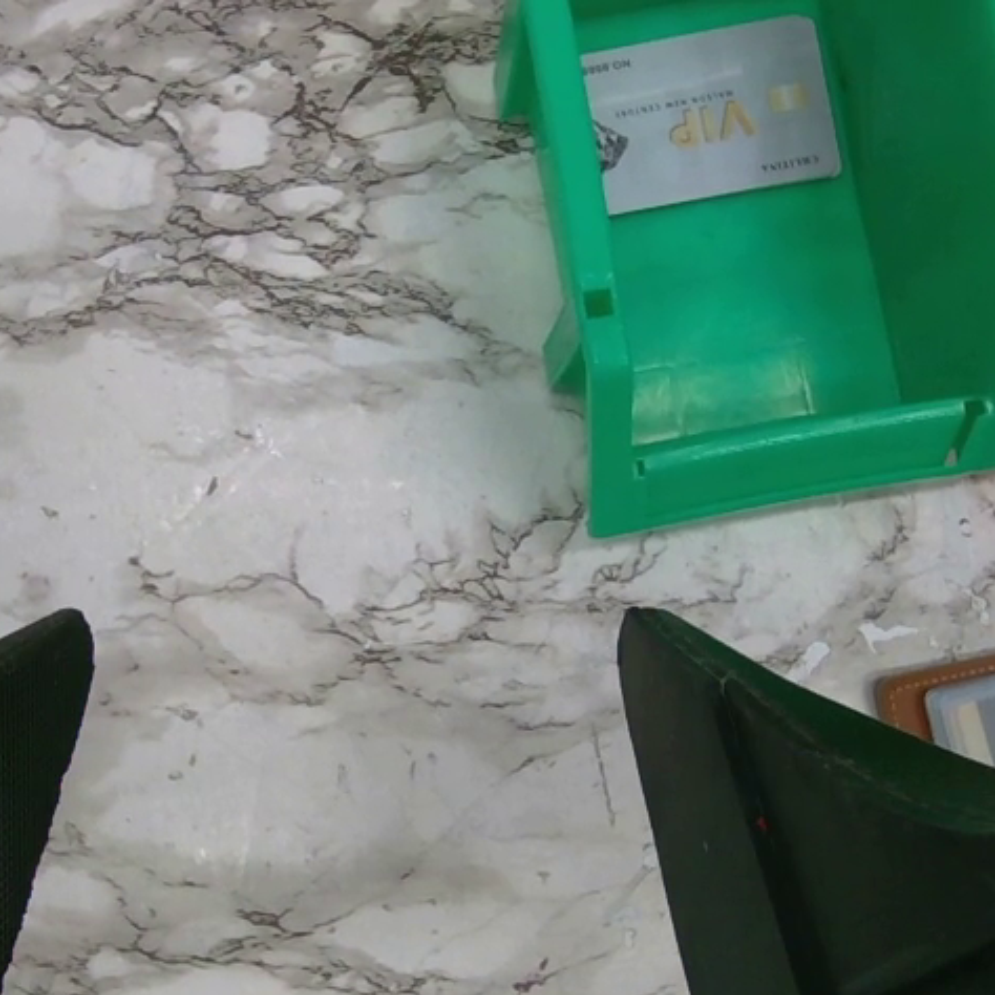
1. To land on the tan credit card, should the green bin at (813, 326) move up or down on screen?
Options: down | up
up
2. Quick check: if the gripper pushes 0.35 meters straight ahead, do the fingertips stop short of the tan credit card?
Options: Yes | No
No
3. Which lateral side of the green bin at (813, 326), as seen in the photo, are the fingertips on?
Options: right | left
left
4. gripper close to the tan credit card: should it move right or left to line up?
Options: left | right
right
